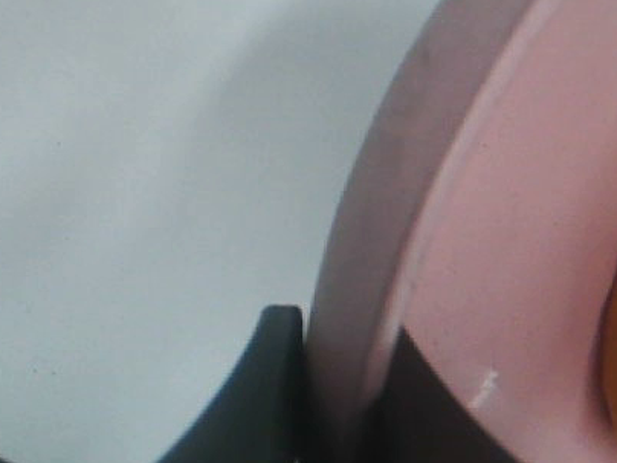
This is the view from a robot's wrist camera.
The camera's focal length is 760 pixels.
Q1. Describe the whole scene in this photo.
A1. A pink, round-edged dish with a darker brownish rim fills the right side, resting on or above a plain pale grey surface. Dark, blurry gripper fingers reach in from the bottom and meet the dish's rim. Part of an orange-brown object shows at the right edge, and the whole image is soft and out of focus.

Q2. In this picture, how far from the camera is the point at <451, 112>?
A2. Approximately 8.0 cm.

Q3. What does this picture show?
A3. It shows a blurry close-up of dark gripper fingers at the rim of a pink dish, with a pale grey surface to the left.

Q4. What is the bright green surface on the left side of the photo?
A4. It's not green; it's pale grey.

